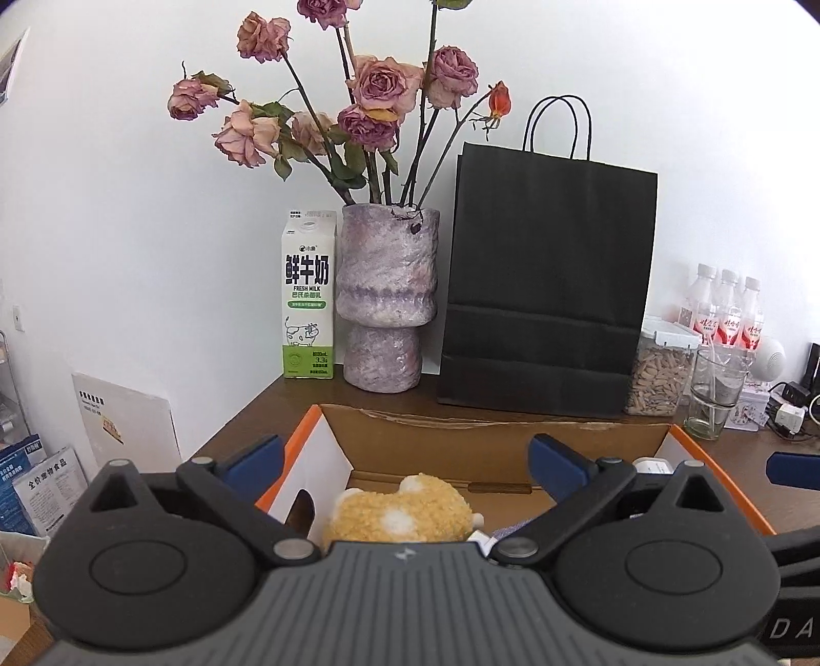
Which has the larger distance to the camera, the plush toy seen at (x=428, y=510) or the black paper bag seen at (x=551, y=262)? The black paper bag.
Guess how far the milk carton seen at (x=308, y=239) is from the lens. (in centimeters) 47.8 centimeters.
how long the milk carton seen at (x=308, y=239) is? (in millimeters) 233 millimeters.
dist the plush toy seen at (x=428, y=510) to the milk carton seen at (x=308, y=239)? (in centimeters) 37.8 centimeters.
